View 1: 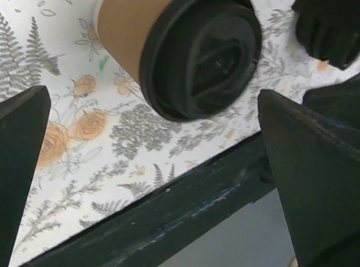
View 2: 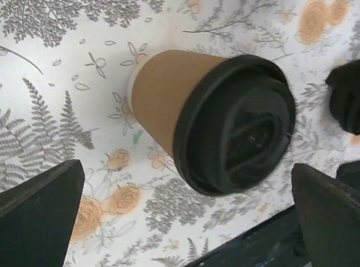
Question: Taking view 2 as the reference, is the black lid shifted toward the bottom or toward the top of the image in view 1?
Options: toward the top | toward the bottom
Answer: toward the top

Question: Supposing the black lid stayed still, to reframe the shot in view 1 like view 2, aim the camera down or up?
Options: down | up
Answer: up

